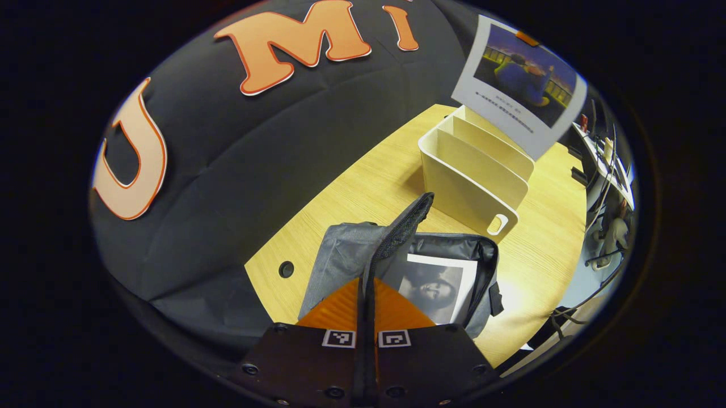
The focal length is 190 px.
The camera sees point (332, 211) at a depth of 0.52 m.
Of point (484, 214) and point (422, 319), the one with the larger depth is point (484, 214).
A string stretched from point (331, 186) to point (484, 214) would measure 0.45 m.
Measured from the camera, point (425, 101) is 0.68 m away.
